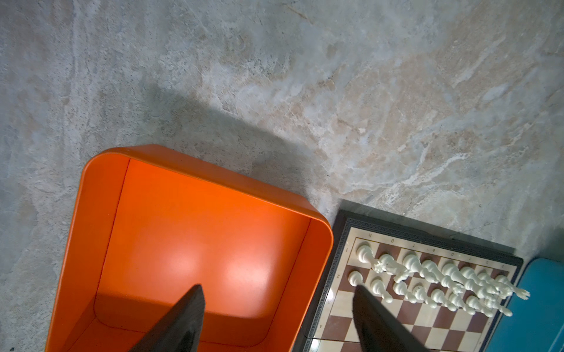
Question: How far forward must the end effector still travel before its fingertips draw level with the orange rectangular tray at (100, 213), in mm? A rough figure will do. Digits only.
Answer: 70

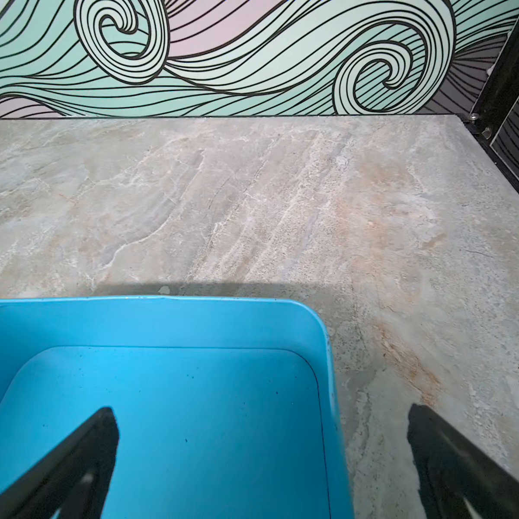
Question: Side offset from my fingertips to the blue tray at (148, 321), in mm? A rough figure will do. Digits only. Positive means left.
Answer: 59

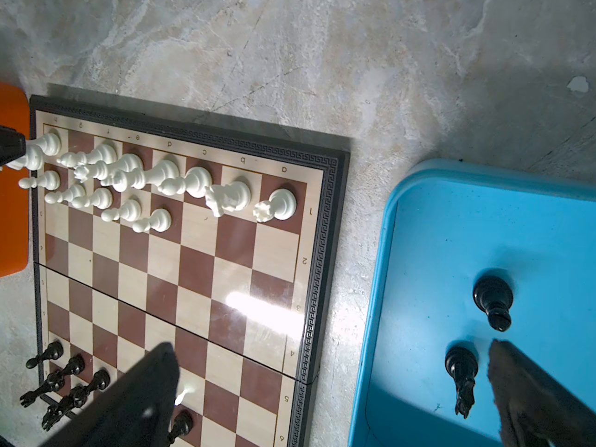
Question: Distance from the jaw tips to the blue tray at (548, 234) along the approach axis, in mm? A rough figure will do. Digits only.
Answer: 71

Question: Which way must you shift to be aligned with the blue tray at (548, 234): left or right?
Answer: right

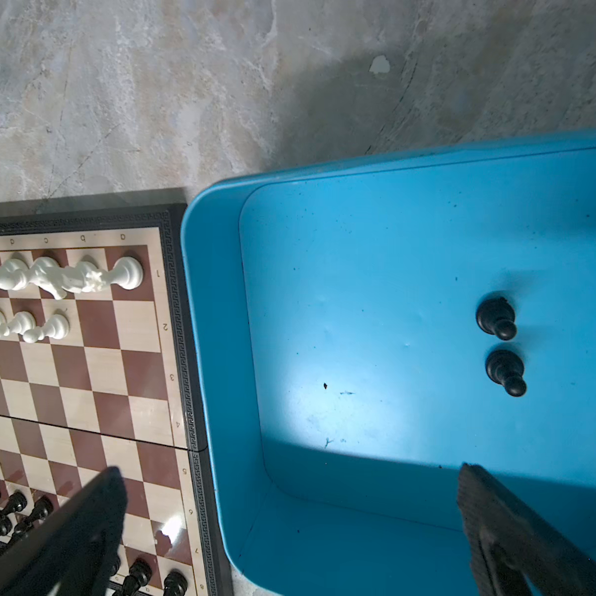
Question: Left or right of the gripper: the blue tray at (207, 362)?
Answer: left

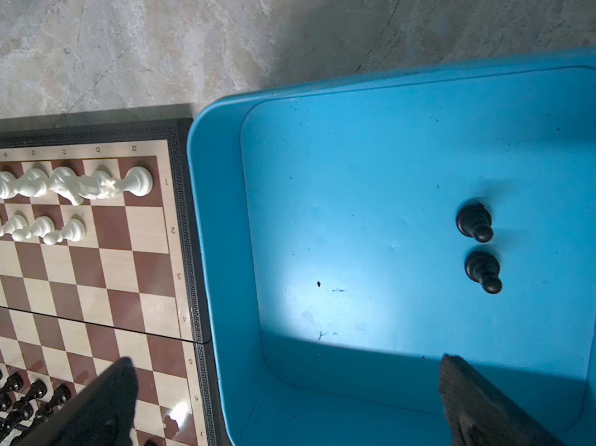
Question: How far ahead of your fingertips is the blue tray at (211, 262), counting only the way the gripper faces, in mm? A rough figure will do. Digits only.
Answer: 61

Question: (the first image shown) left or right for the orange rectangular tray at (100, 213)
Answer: left

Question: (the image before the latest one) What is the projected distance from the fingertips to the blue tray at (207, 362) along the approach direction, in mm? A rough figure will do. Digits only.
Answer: 61

